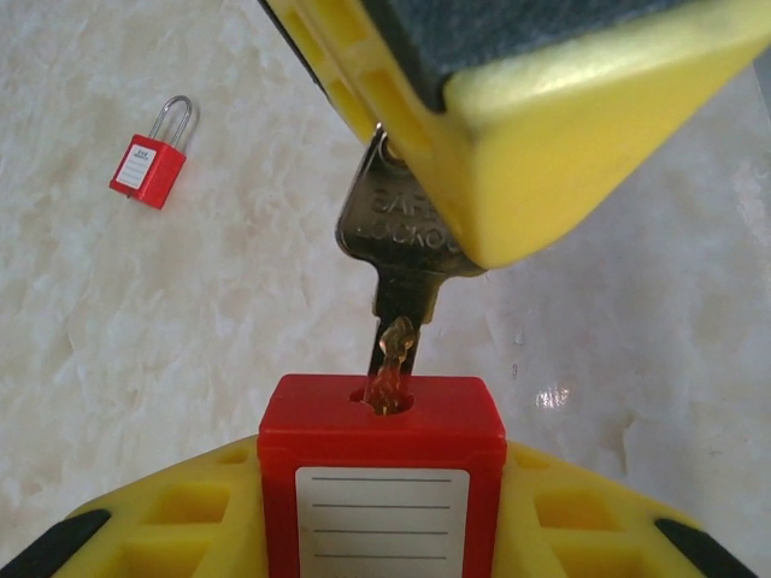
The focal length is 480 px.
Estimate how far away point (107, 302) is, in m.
0.346
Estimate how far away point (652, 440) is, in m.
0.202
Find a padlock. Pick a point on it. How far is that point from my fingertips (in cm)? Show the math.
Where the fingertips would meet: at (381, 465), depth ≈ 9.4 cm
Padlock: at (151, 165), depth ≈ 33.4 cm
Forward = object depth − fingertip depth = 33.4 − 9.4 = 24.0 cm
Right of the fingertips ≈ -16.1 cm
Down from the fingertips ≈ -12.5 cm
Distance = √(forward² + right² + down²) = √(24.0² + (-16.1)² + (-12.5)²) = 31.5 cm
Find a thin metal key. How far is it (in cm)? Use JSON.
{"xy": [392, 229], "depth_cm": 7.0}
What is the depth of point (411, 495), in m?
0.073
